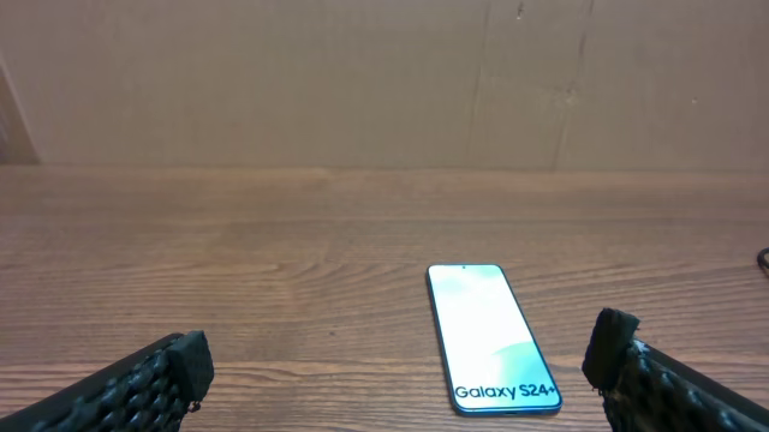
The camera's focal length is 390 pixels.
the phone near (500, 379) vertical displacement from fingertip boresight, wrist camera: Down: 6 in.
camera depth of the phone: 11 in.
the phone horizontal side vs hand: Right.
